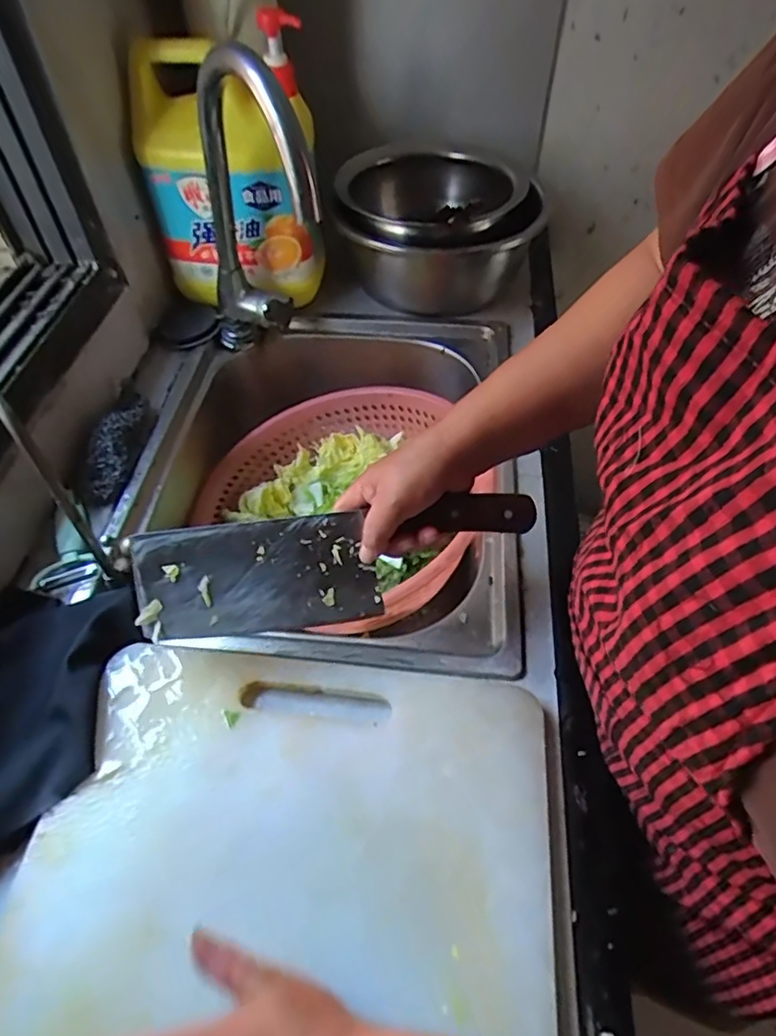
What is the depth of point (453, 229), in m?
0.750
